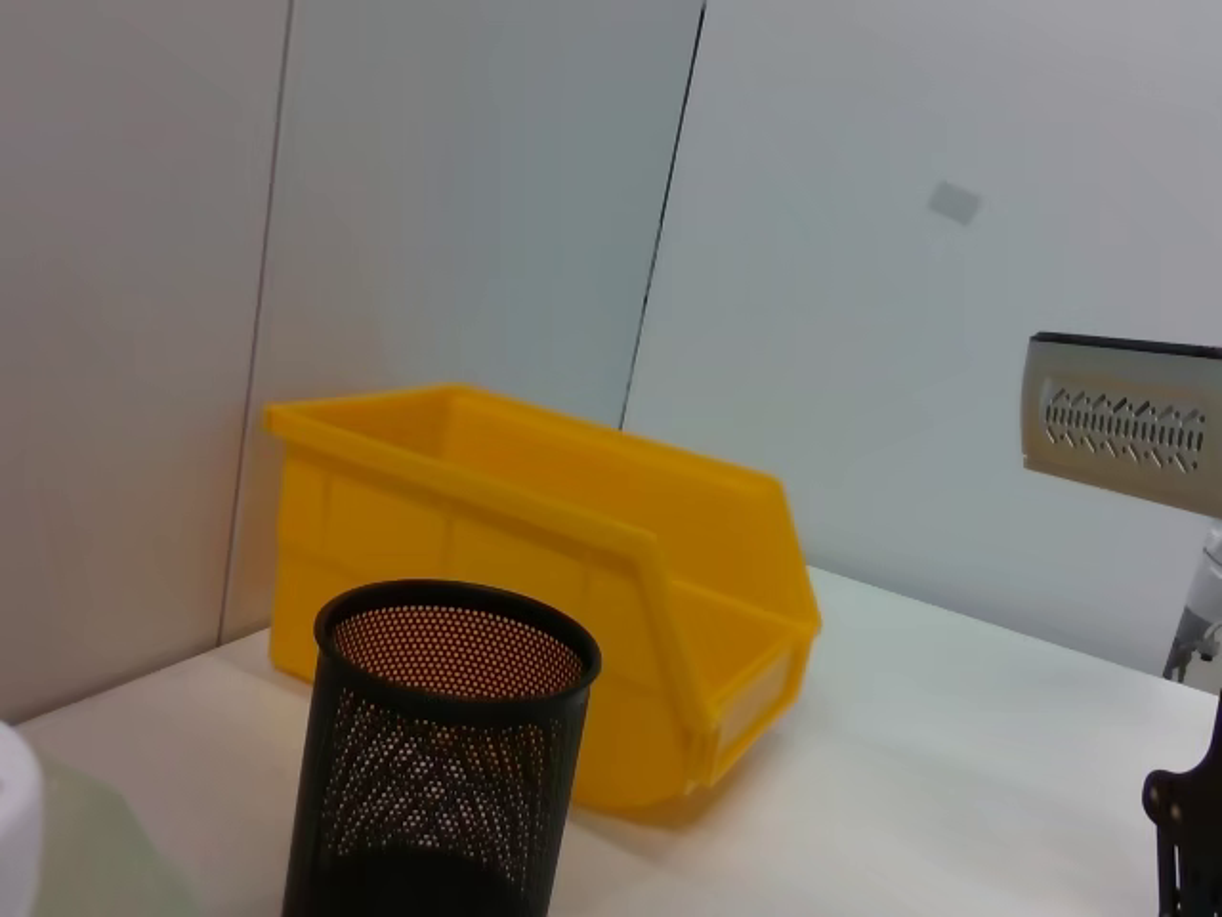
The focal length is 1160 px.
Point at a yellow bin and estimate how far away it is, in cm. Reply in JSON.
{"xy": [443, 472], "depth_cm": 44.3}
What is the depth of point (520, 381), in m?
0.72
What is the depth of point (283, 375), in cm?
52.1
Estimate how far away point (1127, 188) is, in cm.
71.2
